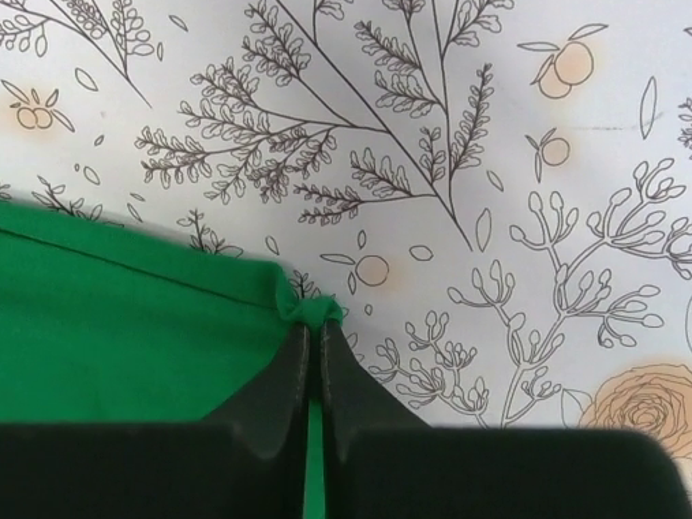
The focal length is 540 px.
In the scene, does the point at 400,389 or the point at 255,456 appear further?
the point at 400,389

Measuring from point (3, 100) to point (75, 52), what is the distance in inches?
0.91

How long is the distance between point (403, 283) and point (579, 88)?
6.4cm

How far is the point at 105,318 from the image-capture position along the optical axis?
5.81 inches

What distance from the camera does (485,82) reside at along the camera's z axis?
0.421ft

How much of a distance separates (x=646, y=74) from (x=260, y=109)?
0.092 meters

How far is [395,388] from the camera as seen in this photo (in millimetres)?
160

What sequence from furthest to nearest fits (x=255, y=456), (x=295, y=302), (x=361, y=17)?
(x=295, y=302) → (x=361, y=17) → (x=255, y=456)

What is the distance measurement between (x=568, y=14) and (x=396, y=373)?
10.2 centimetres

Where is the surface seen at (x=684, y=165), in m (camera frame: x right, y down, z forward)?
(0.084, -0.023, 0.136)

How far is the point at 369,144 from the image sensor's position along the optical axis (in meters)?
0.133

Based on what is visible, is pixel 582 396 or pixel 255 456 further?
pixel 582 396

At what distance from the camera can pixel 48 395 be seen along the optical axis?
15.5 cm

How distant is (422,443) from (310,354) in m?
0.092

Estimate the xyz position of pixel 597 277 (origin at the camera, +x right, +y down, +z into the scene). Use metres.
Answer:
(0.068, 0.005, 0.147)

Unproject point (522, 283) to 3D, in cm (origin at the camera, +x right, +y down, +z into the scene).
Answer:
(4.8, 0.6, 14.8)

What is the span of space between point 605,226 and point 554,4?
56 millimetres

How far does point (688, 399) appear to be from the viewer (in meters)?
0.162

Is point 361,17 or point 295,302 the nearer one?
point 361,17

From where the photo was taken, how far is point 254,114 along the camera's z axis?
0.428 feet

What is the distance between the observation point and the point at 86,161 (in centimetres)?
13.4

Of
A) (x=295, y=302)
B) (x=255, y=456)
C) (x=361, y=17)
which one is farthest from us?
(x=295, y=302)

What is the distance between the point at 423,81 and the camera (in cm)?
12.8
